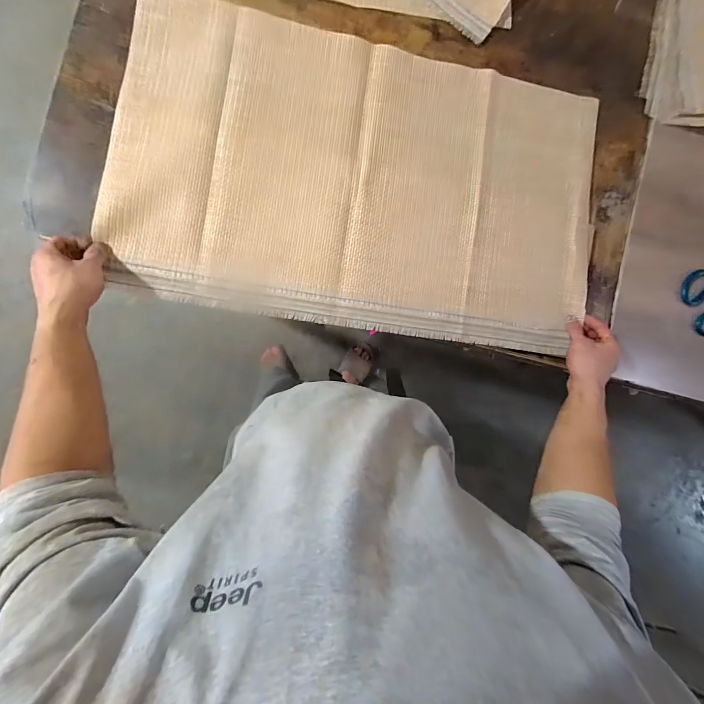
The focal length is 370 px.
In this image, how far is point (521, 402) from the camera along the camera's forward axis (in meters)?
1.423

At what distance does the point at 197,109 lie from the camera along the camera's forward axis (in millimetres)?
525

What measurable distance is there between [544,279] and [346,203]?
1.184ft

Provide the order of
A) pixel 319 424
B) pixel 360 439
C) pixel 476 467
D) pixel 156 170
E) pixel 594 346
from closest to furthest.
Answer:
1. pixel 360 439
2. pixel 319 424
3. pixel 156 170
4. pixel 594 346
5. pixel 476 467

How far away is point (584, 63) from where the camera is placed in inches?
24.12

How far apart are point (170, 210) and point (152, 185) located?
4.0cm

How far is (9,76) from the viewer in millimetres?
1285

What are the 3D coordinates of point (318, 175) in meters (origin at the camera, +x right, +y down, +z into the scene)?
(-0.051, -0.273, 0.553)

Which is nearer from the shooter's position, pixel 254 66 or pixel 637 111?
pixel 254 66

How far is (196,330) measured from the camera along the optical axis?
5.114 feet

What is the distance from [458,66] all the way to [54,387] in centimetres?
72.5

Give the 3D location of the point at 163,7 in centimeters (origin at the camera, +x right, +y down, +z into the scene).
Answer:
(-27.6, -50.5, 51.7)

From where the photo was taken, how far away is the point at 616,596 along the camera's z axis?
33.6 cm

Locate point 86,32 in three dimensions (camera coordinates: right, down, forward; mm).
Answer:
(-375, -453, 505)

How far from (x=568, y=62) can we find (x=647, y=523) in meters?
1.992

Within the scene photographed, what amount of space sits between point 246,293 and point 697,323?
81.3 centimetres

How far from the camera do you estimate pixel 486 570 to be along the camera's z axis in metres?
0.272

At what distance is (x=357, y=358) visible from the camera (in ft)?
4.904

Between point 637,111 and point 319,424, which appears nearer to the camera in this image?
point 319,424

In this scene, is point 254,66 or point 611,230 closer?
point 254,66

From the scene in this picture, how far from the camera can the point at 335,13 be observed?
54.5cm

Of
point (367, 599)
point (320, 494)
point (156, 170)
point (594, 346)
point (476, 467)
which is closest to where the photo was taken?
point (367, 599)

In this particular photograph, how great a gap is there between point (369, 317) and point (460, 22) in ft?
1.657
